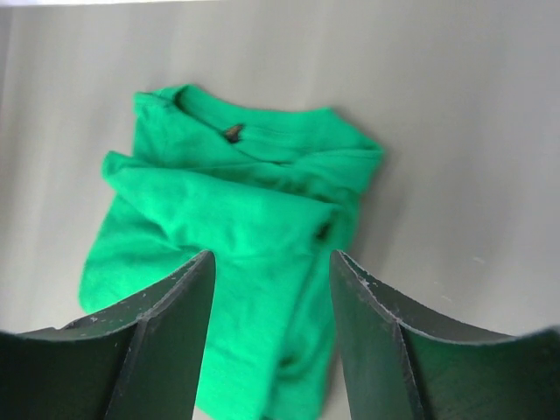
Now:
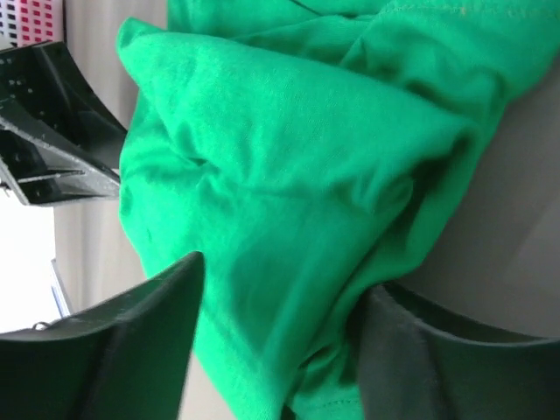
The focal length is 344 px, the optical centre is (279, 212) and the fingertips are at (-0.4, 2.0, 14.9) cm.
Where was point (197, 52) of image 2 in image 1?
[186, 182]
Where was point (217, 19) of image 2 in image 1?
[185, 156]
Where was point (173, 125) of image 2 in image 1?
[172, 226]
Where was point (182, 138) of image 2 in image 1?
[177, 233]
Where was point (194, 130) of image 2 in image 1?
[192, 228]
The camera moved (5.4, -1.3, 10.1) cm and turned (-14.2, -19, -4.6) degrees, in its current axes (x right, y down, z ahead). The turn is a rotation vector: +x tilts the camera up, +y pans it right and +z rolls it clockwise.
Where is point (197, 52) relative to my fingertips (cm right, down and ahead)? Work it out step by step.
Same point in image 1: (186, 182)
Lens distortion: small
Without the rotation = (186, 182) rotated by (14.2, 19, 4.6) degrees = (307, 91)
Shift in x = 307 − 197 = 110 px
Pixels from centre = 307 − 279 = 28 px
Depth = (focal length × move right − pixels from centre × move ahead) / shift = (344 × 5.4 − 28 × 10.1) / 110 = (1857.6 − 282.8) / 110 = 1574.8 / 110 = 14.3 cm
Right of the camera = (x − centre x) × depth / focal length = (197 − 279) × 14.3 / 344 = -3.4 cm
Down from the camera = (y − centre y) × depth / focal length = (52 − 212) × 14.3 / 344 = -6.7 cm
From the fingertips = (right, down, depth) − fingertips = (-3.4, -6.7, 14.3) − (-0.4, 2.0, 14.9) = (-3.0, -8.7, -0.6) cm
Between the fingers? no
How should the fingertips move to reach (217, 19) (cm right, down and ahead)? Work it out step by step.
Same point in image 1: (185, 156)
Lens distortion: small
Without the rotation = (185, 156) rotated by (14.2, 19, 4.6) degrees = (308, 62)
Shift in x = 308 − 217 = 91 px
Pixels from centre = 308 − 279 = 29 px
Depth = (focal length × move right − pixels from centre × move ahead) / shift = (344 × 5.4 − 29 × 10.1) / 91 = (1857.6 − 292.9) / 91 = 1564.7 / 91 = 17.2 cm
Right of the camera = (x − centre x) × depth / focal length = (217 − 279) × 17.2 / 344 = -3.1 cm
Down from the camera = (y − centre y) × depth / focal length = (19 − 212) × 17.2 / 344 = -9.7 cm
From the fingertips = (right, down, depth) − fingertips = (-3.1, -9.7, 17.2) − (-0.4, 2.0, 14.9) = (-2.7, -11.7, 2.3) cm
Between the fingers? no
